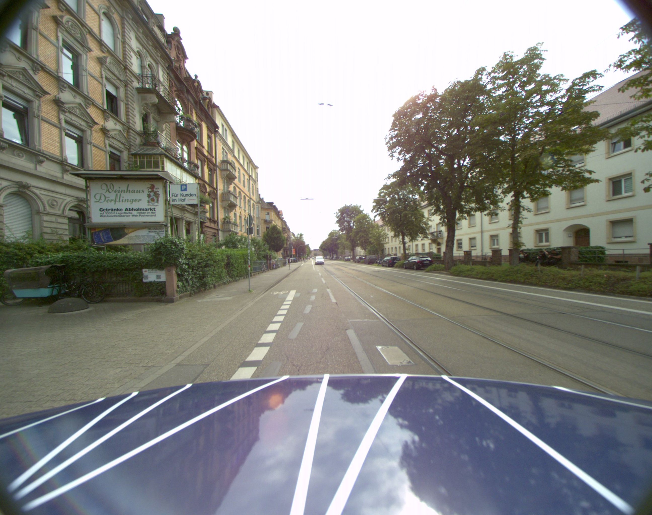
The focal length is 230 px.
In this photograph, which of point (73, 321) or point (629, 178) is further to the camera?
point (629, 178)

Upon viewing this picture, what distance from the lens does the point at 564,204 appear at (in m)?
19.1

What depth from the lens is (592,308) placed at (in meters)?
6.41

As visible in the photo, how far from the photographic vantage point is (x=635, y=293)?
7.22m

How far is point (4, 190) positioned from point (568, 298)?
20.4 m

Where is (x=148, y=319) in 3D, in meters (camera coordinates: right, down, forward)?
(-5.00, 1.67, 6.41)

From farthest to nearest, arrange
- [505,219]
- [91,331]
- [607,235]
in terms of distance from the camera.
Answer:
[505,219], [607,235], [91,331]

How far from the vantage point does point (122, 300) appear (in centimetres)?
792

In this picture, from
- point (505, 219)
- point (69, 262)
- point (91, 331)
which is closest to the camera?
point (91, 331)

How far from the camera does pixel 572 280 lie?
367 inches

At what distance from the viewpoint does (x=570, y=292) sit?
29.4 feet

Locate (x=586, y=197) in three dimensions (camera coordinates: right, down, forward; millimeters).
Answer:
(19830, -4749, 17513)

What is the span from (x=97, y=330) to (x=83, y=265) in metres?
3.56

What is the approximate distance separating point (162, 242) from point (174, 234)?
3.91ft

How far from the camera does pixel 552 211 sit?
2007 centimetres

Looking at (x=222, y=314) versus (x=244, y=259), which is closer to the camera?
(x=222, y=314)

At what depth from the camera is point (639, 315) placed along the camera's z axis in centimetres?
572

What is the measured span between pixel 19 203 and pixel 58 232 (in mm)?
1474

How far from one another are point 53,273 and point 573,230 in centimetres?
3154

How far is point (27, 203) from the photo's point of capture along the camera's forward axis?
9.05 metres

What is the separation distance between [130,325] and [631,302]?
14.8 meters

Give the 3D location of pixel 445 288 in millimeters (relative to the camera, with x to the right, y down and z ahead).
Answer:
(5689, 1375, 11062)
